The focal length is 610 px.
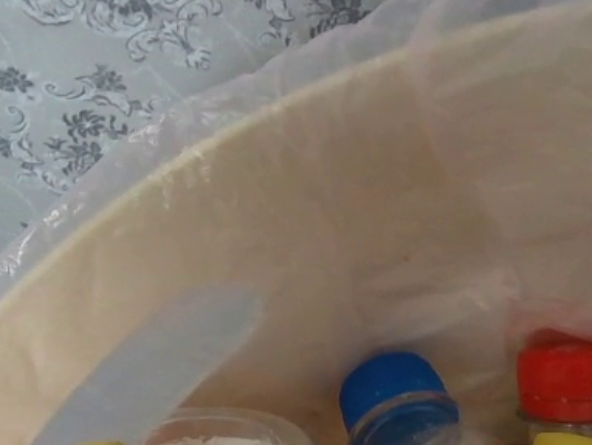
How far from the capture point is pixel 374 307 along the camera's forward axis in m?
0.162

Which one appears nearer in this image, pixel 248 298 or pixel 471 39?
pixel 471 39

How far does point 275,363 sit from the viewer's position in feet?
0.514

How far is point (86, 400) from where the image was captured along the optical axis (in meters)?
0.128

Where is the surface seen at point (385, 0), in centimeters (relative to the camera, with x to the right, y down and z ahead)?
(3.1, -7.7, 21.1)

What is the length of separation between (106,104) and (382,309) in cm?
13.2

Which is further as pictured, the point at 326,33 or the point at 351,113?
the point at 326,33

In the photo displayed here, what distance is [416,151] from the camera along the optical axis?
12.2cm

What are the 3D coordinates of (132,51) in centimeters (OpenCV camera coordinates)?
(-5.6, -5.9, 21.2)

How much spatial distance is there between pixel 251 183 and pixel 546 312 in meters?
0.096

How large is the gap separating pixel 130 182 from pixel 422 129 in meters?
0.056

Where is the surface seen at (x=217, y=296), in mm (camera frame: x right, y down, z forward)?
(-17, 17, 137)

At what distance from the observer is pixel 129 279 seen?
12.2cm

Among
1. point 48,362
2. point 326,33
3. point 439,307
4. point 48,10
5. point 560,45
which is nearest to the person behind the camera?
point 560,45

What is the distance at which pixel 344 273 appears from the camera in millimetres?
150

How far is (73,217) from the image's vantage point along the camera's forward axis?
11.5 cm

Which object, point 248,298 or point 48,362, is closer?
point 48,362

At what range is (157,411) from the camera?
13.7 centimetres

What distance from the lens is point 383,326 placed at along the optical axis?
0.551 feet

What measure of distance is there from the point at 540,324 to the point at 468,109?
85mm

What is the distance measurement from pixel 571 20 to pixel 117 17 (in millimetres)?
151

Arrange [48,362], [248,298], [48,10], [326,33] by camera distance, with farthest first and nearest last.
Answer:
1. [326,33]
2. [48,10]
3. [248,298]
4. [48,362]

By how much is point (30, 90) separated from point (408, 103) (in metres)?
0.159
